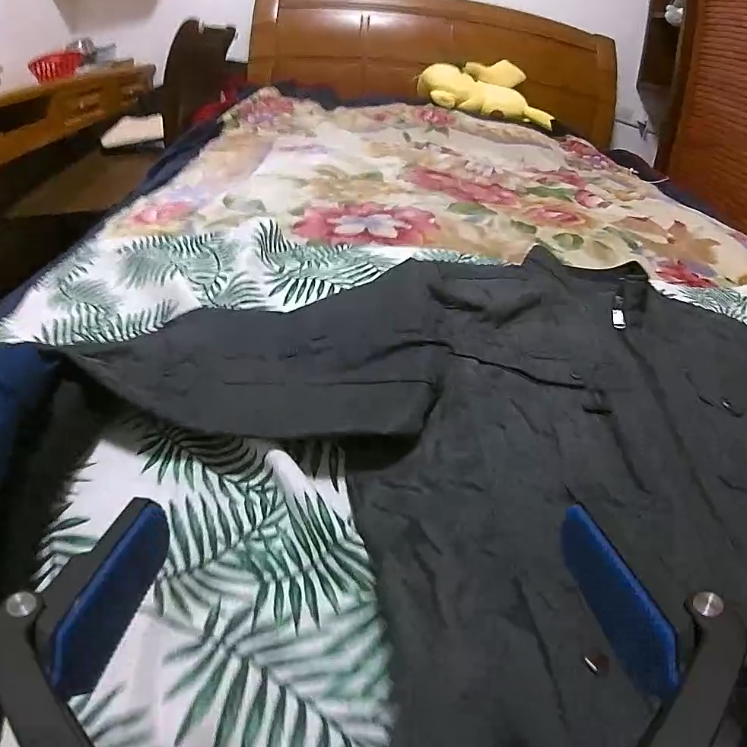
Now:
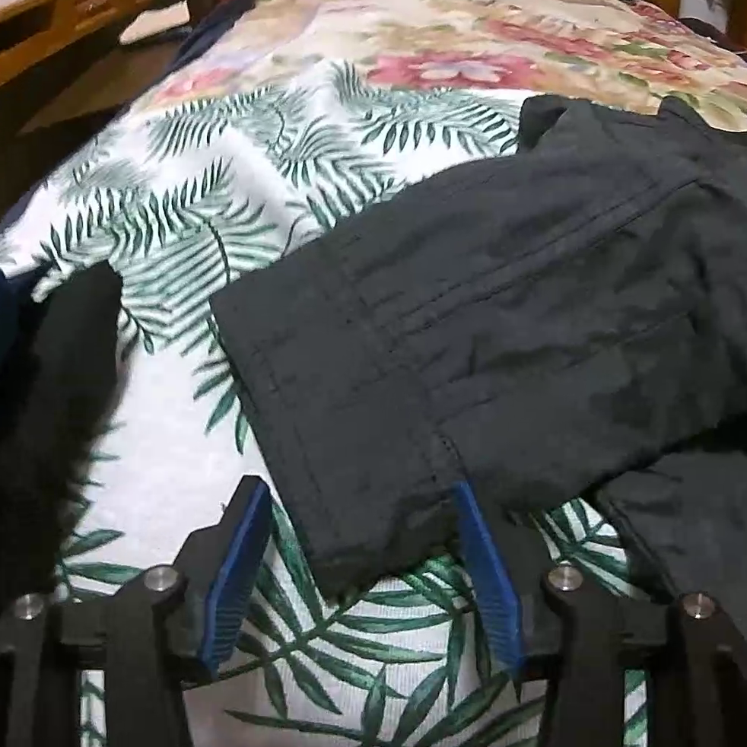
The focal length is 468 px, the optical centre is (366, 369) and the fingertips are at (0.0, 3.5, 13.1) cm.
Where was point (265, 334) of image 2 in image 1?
[184, 423]
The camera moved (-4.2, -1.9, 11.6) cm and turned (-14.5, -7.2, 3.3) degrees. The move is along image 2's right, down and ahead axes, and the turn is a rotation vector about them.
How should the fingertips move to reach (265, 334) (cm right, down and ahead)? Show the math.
Match in image 1: (184, 423)
Lens distortion: too large to triangulate
Depth by eye ≈ 15.0 cm
Right of the camera = (x - centre x) * depth / focal length = (265 - 366) * 15.0 / 468 = -3.2 cm
Down from the camera = (y - centre y) * depth / focal length = (334 - 369) * 15.0 / 468 = -1.1 cm
From the fingertips = (right, down, depth) - fingertips = (-3.2, -1.1, 15.0) - (0.0, 3.5, 13.1) = (-3.2, -4.6, 1.9) cm
Between the fingers? no
